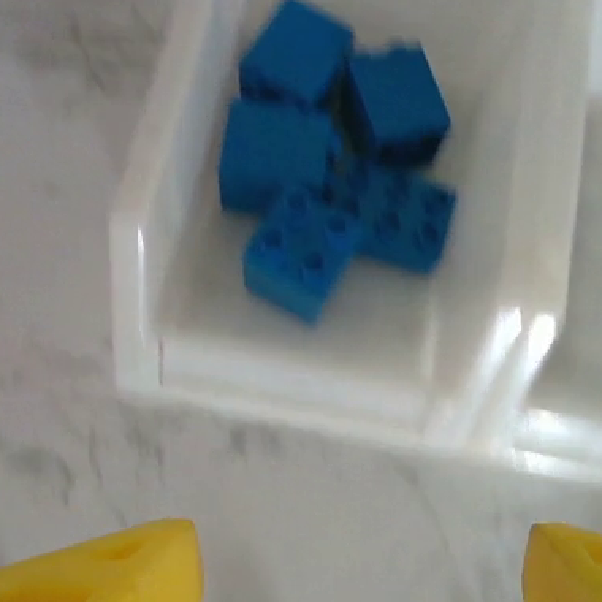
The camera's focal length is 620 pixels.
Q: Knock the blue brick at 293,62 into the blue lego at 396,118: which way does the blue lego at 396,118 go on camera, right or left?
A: right
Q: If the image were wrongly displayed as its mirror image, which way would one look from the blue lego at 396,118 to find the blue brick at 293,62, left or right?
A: right
